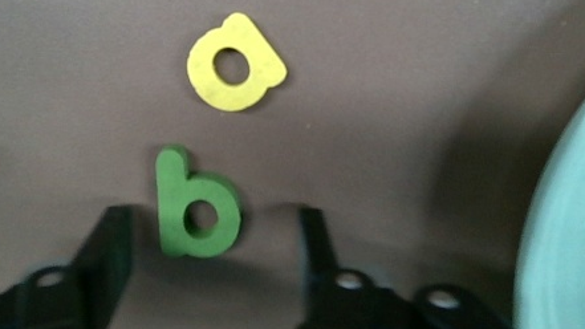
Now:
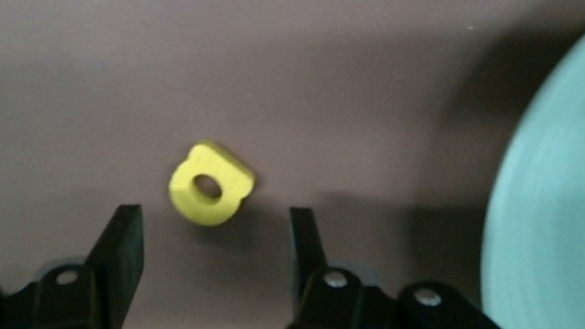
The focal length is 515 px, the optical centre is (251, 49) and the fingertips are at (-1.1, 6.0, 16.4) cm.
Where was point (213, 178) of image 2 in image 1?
[243, 55]
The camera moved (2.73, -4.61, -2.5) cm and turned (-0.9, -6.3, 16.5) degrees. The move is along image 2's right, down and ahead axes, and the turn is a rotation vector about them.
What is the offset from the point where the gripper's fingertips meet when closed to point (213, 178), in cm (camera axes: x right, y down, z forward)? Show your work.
Same point in image 1: (243, 55)
Lens distortion: small
Corrected for the turn = (243, 55) rotated by (0.9, 6.3, -16.5) degrees = (300, 41)
Shift in y = 41 - 178 = -137 px
Pixels from centre = 41 - 49 = -8 px
Depth = (focal length · move down - pixels from centre · move ahead) / shift = (515 · (-4.61) - (-8) · (-2.5)) / (-137) = (-2374.15 - 20) / (-137) = -2394.15 / (-137) = 17.5 cm
Right of the camera = (x - centre x) · depth / focal length = (213 - 251) · 17.5 / 515 = -1.3 cm
Down from the camera = (y - centre y) · depth / focal length = (178 - 49) · 17.5 / 515 = 4.4 cm
From the fingertips = (right, down, depth) - fingertips = (-1.3, 4.4, 17.5) - (-1.1, 6.0, 16.4) = (-0.2, -1.6, 1.1) cm
Would closing now pinch that exact spot? maybe
